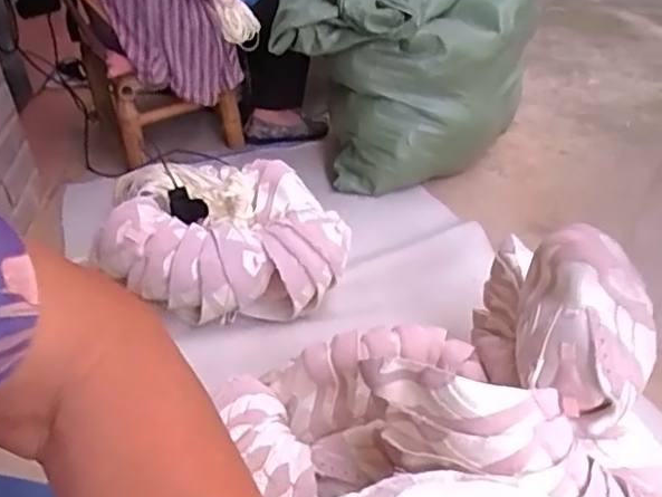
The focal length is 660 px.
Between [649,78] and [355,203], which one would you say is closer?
[355,203]

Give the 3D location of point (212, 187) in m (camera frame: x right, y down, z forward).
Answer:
(-0.215, -0.113, 1.203)

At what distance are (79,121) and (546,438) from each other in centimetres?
144.1

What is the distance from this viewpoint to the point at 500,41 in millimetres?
1308

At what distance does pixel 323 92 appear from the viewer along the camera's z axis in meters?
1.658

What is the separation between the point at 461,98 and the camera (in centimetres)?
133.8

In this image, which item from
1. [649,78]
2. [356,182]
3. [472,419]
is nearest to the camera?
[472,419]

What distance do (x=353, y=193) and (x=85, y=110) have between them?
2.434 ft

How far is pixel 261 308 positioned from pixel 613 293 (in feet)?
1.933

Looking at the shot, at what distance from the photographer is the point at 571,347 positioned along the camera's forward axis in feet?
2.338

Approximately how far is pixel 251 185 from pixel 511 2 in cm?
69.0

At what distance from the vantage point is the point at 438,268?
119.6 cm

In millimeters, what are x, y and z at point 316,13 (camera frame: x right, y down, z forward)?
(-27, -457, 1260)

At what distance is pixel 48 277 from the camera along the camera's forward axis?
0.270 meters

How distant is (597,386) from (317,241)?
0.511 m

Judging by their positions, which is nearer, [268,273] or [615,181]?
[268,273]

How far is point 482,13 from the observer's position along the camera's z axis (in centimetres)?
137.7

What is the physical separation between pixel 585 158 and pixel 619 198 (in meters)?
0.233

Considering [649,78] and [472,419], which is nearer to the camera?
[472,419]

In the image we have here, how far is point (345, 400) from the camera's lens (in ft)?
2.667

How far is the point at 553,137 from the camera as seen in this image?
1.752 m

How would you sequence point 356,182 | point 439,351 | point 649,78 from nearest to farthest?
1. point 439,351
2. point 356,182
3. point 649,78

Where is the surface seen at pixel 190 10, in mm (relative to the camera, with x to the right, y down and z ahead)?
(-297, -506, 1383)
